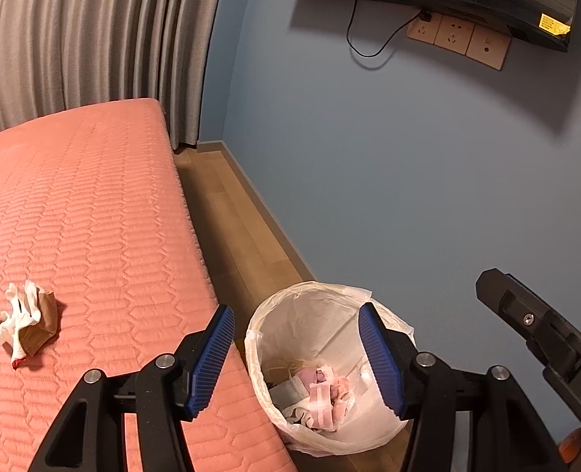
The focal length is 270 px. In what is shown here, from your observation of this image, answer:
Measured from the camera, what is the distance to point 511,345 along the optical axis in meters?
0.401

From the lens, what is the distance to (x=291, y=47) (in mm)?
862

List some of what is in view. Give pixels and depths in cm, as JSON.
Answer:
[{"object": "blue wall", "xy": [400, 172], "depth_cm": 61.2}, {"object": "pink mattress", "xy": [73, 225], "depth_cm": 37.3}, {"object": "wooden floor strip", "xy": [226, 225], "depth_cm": 121.7}, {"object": "white-lined trash bin", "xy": [291, 302], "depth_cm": 38.9}]

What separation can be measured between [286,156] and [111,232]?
2.585 ft

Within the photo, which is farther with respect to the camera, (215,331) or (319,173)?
(319,173)

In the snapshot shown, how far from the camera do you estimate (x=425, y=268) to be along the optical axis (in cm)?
59.7

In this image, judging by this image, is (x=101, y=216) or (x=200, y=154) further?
(x=200, y=154)

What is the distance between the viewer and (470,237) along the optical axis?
479mm

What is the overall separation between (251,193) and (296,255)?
458 mm

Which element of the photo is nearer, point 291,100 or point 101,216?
point 101,216

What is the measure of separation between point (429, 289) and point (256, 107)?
108.9cm

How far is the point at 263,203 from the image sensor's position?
129.4cm

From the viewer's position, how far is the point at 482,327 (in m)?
0.471

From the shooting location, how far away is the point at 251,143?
4.285 feet

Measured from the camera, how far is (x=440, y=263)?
0.558 m

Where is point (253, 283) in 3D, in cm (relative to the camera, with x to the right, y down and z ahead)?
(-14.3, 18.2, 101.0)

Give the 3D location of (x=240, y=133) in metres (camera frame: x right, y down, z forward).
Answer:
(-0.280, -0.574, 1.406)

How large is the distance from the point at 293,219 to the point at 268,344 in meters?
0.719
